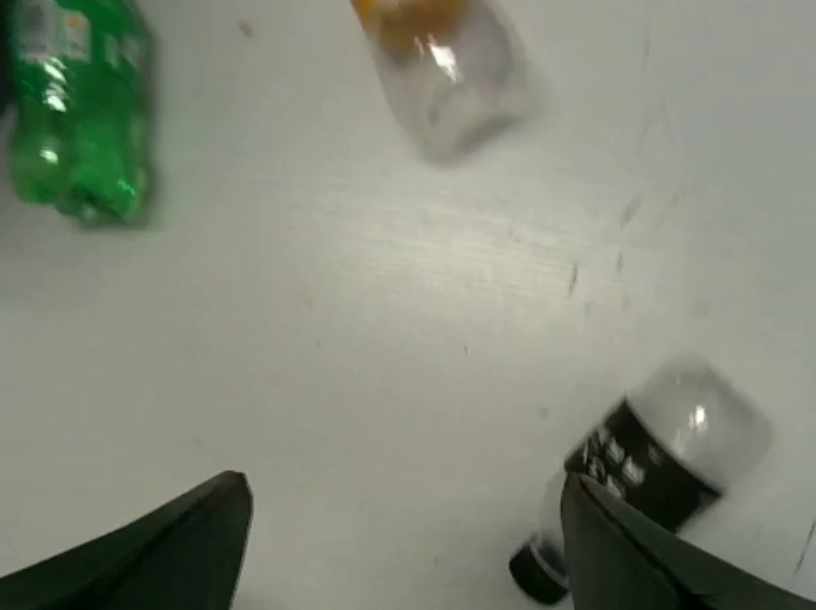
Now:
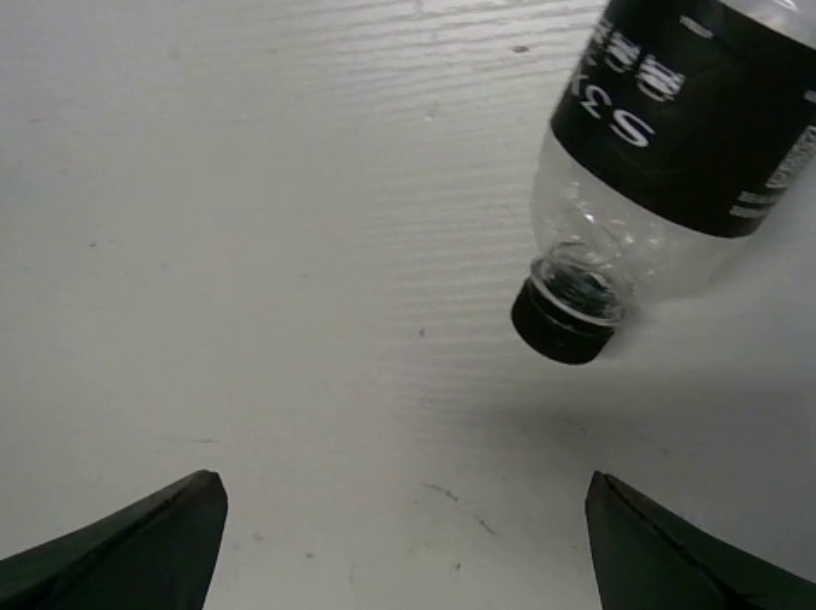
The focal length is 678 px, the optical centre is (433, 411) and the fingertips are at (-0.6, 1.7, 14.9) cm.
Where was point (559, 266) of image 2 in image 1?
[548, 542]
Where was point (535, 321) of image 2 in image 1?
[525, 570]
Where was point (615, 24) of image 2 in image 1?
[611, 433]
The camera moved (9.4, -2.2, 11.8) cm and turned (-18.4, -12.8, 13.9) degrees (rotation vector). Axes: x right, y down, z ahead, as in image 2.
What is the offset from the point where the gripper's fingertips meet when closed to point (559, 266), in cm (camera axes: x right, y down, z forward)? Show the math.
Match in image 1: (548, 542)
Lens distortion: small
Without the rotation = (548, 542) rotated by (18.4, 12.8, -13.9) degrees = (715, 272)
Parallax in x = 715 − 559 = 156 px
Pixels from centre = 715 − 433 = 282 px
Depth = (focal length × move right − pixels from centre × move ahead) / parallax = (678 × 9.4 − 282 × 11.8) / 156 = (6373.2 − 3327.6) / 156 = 3045.6 / 156 = 19.5 cm
Right of the camera = (x − centre x) × depth / focal length = (559 − 433) × 19.5 / 678 = 3.6 cm
Down from the camera = (y − centre y) × depth / focal length = (266 − 411) × 19.5 / 678 = -4.2 cm
From the fingertips = (right, down, depth) − fingertips = (3.6, -4.2, 19.5) − (-0.6, 1.7, 14.9) = (4.2, -5.9, 4.6) cm
Between the fingers? no
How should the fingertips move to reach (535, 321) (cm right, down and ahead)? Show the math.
Match in image 1: (525, 570)
Lens distortion: small
Without the rotation = (525, 570) rotated by (18.4, 12.8, -13.9) degrees = (694, 306)
Parallax in x = 694 − 535 = 159 px
Pixels from centre = 694 − 433 = 261 px
Depth = (focal length × move right − pixels from centre × move ahead) / parallax = (678 × 9.4 − 261 × 11.8) / 159 = (6373.2 − 3079.8) / 159 = 3293.4 / 159 = 20.7 cm
Right of the camera = (x − centre x) × depth / focal length = (535 − 433) × 20.7 / 678 = 3.1 cm
Down from the camera = (y − centre y) × depth / focal length = (321 − 411) × 20.7 / 678 = -2.7 cm
From the fingertips = (right, down, depth) − fingertips = (3.1, -2.7, 20.7) − (-0.6, 1.7, 14.9) = (3.7, -4.4, 5.8) cm
Between the fingers? no
